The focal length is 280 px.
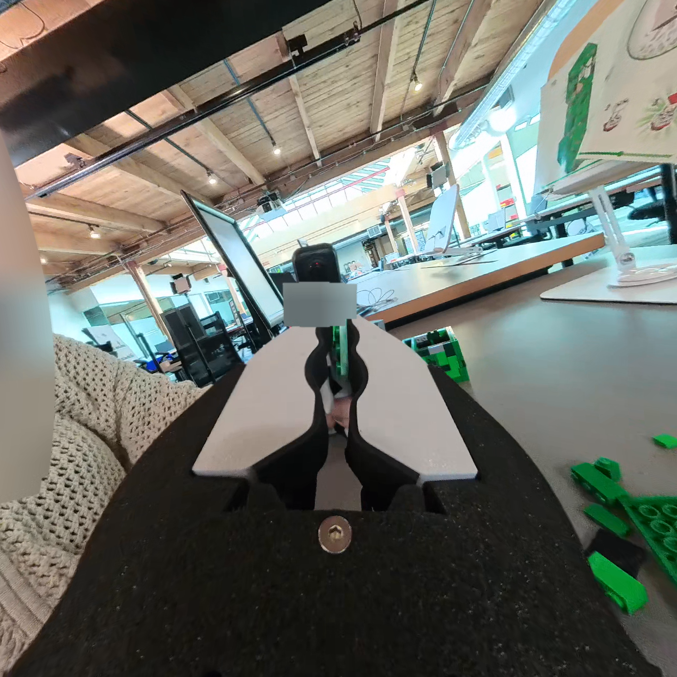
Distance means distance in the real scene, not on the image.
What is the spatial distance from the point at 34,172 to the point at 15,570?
4720 millimetres

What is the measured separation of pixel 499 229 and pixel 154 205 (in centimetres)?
591.5

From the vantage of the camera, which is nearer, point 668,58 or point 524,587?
point 524,587

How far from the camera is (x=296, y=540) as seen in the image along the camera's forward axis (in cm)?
4.9

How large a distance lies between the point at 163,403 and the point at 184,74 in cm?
264.4

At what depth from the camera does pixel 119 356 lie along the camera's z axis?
269.4 cm

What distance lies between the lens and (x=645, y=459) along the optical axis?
0.162 meters

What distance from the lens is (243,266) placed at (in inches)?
25.62

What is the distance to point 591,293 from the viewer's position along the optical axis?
1.375ft

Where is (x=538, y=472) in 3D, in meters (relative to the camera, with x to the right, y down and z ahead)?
(0.045, 0.030, 0.064)

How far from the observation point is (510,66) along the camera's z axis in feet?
12.538

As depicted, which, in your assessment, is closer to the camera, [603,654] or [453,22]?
[603,654]

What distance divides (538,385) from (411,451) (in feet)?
0.848

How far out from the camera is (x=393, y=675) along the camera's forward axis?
36 millimetres

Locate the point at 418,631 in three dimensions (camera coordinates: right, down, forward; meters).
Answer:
(0.011, 0.041, 0.040)

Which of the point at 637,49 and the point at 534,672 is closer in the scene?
the point at 534,672

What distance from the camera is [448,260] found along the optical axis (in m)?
1.441
